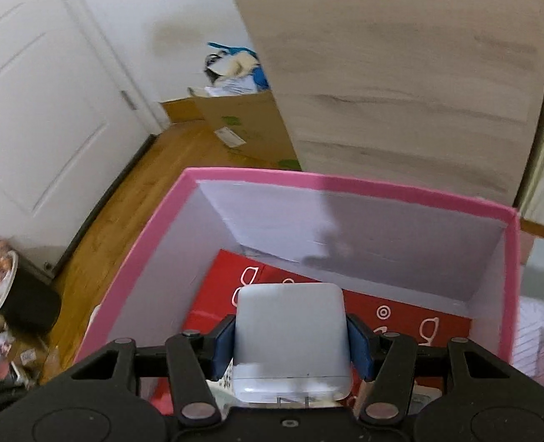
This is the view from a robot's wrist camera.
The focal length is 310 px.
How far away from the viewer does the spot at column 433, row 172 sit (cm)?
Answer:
51.0cm
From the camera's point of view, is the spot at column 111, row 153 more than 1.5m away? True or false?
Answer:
false
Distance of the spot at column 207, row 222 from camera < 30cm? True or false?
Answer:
true
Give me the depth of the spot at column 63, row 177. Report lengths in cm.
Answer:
101.9cm
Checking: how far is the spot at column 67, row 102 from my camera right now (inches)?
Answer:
37.7in
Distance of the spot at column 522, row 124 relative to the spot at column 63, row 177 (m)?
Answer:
1.363m
